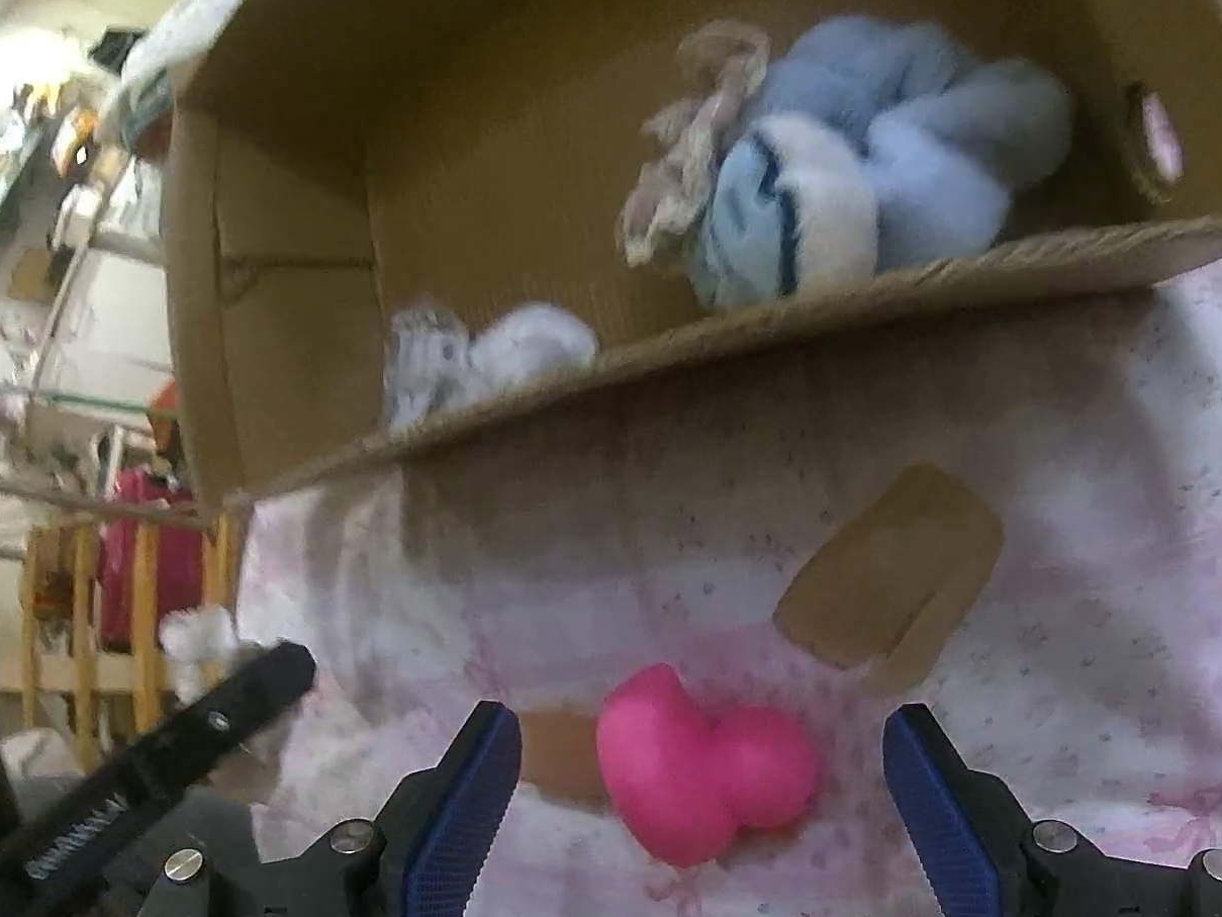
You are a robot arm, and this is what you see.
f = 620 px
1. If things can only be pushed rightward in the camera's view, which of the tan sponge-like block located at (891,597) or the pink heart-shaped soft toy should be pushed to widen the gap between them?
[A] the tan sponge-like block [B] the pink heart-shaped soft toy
[A]
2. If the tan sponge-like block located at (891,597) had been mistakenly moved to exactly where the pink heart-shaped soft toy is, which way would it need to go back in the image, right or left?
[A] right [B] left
[A]
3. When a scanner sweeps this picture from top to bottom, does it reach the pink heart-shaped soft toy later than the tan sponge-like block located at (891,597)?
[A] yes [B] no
[A]
